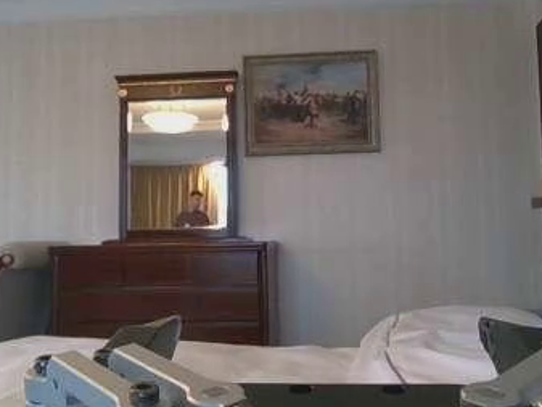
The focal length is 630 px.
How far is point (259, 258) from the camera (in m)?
3.133
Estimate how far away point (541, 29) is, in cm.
339.4
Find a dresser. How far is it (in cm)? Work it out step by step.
Position in the image: (217, 283)
Edge pixels: (54, 286), (274, 293)
Apparent size = sqrt((274 - 54)^2 + (293 - 286)^2) = 220 px
Real size ≈ 113.1 cm
Distance from the camera = focal length * real size / apparent size = 630 * 113.1 / 220 = 323.9 cm
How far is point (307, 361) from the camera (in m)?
1.485
